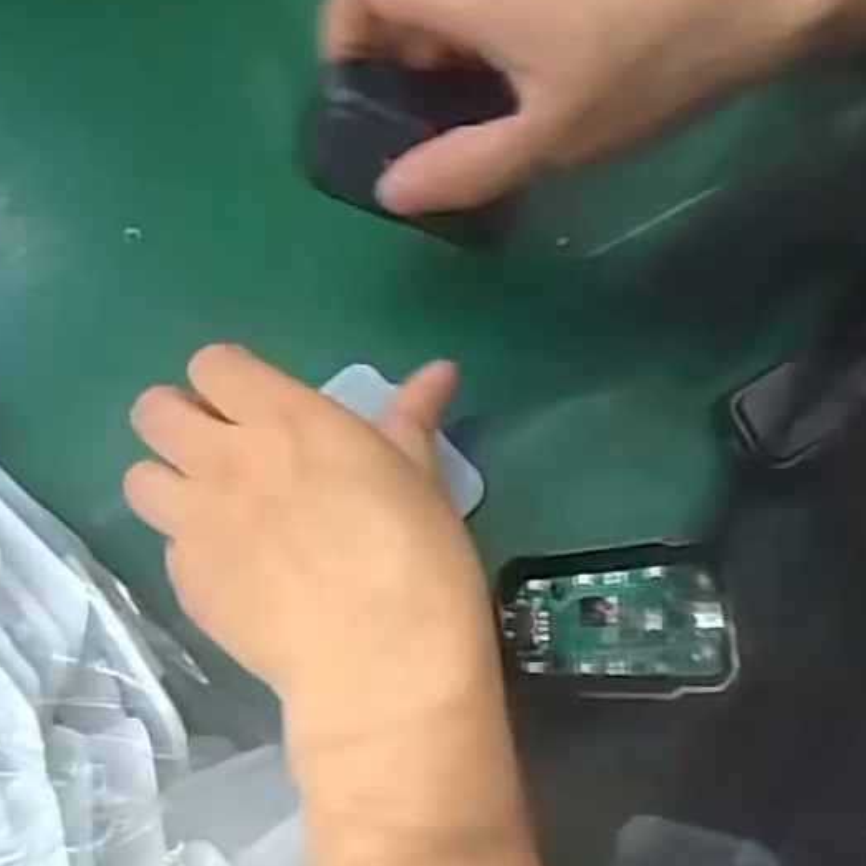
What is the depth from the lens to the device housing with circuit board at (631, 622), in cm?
28.2
